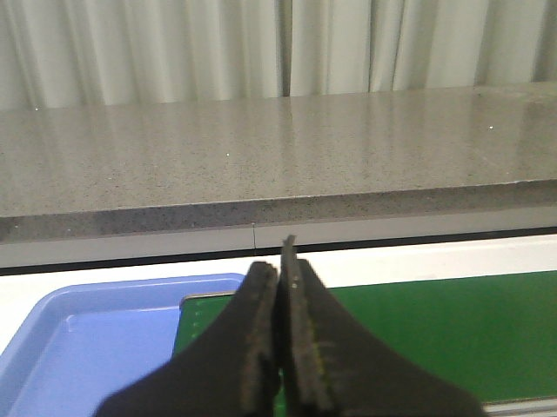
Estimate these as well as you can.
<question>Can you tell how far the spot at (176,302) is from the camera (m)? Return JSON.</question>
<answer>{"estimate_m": 0.536}</answer>
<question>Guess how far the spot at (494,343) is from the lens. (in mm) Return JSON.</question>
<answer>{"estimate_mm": 376}</answer>
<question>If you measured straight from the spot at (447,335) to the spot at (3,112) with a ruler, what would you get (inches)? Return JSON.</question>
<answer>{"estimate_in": 47.8}</answer>
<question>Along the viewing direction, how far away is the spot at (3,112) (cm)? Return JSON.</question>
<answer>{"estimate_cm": 114.6}</answer>
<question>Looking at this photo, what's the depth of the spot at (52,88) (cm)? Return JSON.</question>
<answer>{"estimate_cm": 113.2}</answer>
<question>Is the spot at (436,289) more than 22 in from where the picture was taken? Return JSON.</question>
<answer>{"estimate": false}</answer>
